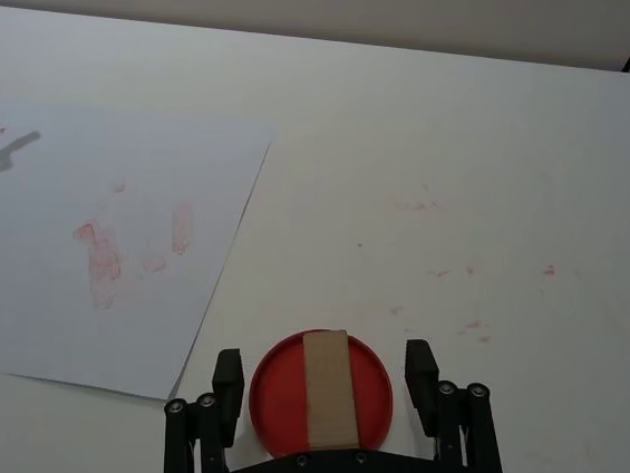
Is the spot at pixel [260, 321] set back farther from the camera than the spot at pixel [145, 25]?
Nope.

Is the spot at pixel [369, 240] set back farther from the camera than the spot at pixel [481, 335]?
Yep.

Is the spot at pixel [523, 312] set back farther from the camera than the spot at pixel [84, 30]?
Nope.

The spot at pixel [512, 328] closer than 5 inches to the lens?
Nope.

What is the distance between the spot at pixel [369, 240] and the spot at pixel [481, 335], measured point to point in inches?
3.2

